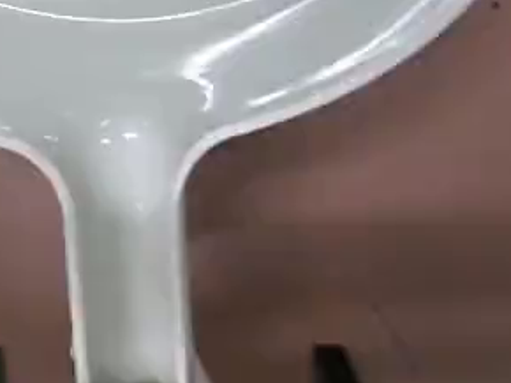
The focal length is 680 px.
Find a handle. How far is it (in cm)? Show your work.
Location: (118, 179)
Opposite edges: (74, 336), (190, 331)
Span in pixels = sqrt((190 - 74)^2 + (336 - 331)^2) = 116 px
Physical span: about 2.6 cm
Distance from the camera = focal length * physical span / span in pixels = 680 * 2.6 / 116 = 15.2 cm
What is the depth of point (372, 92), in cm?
22.6
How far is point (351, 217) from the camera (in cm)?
24.4
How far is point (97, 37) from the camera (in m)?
0.20
